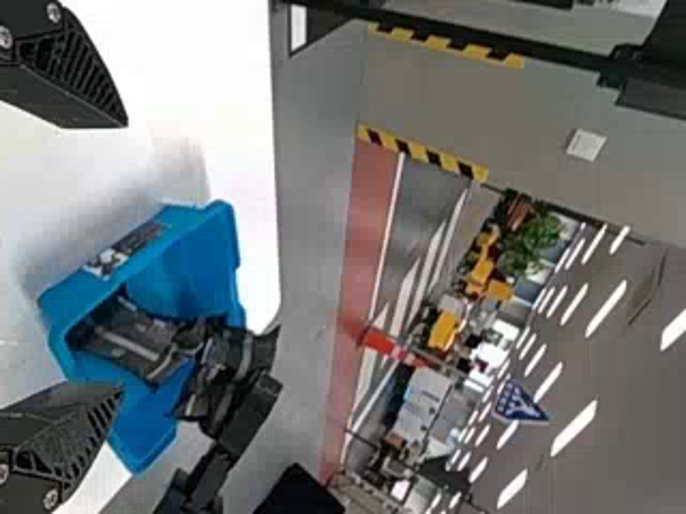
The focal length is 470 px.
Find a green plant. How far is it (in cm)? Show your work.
Position in the image: (537, 236)
Opposite edges: (510, 233), (541, 251)
Apparent size = √((541 − 510)² + (251 − 233)²) = 36 px
Physical size ≈ 74.5 cm
Depth = focal length × physical size / apparent size = 470 × 74.5 / 36 = 972.6 cm
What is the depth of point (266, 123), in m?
0.64
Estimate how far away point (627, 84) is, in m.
1.27
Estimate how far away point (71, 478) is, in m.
0.15
